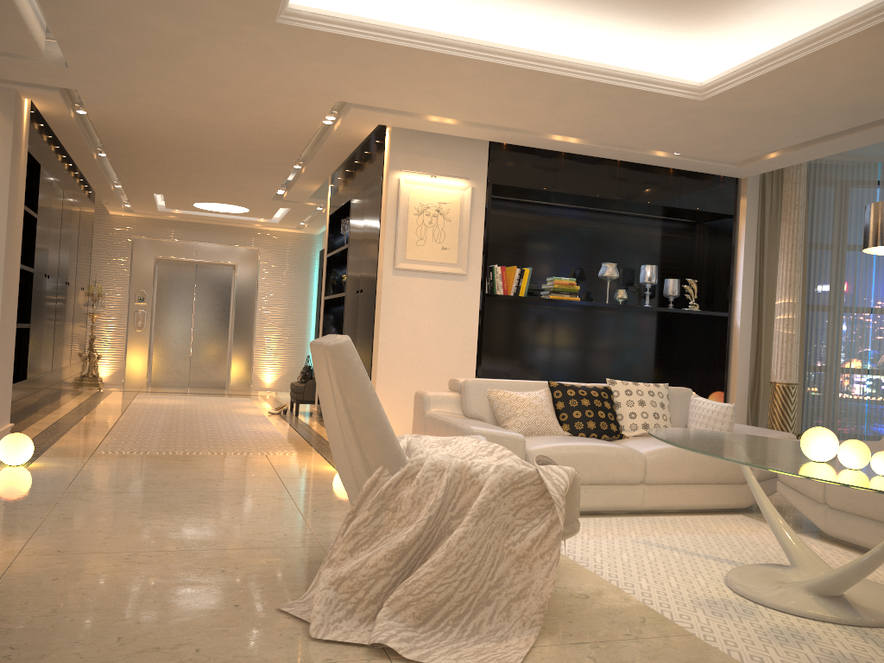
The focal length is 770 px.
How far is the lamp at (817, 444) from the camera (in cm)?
317.0
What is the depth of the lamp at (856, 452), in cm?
300.5
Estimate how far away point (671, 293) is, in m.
7.252
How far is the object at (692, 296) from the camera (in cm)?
710.4
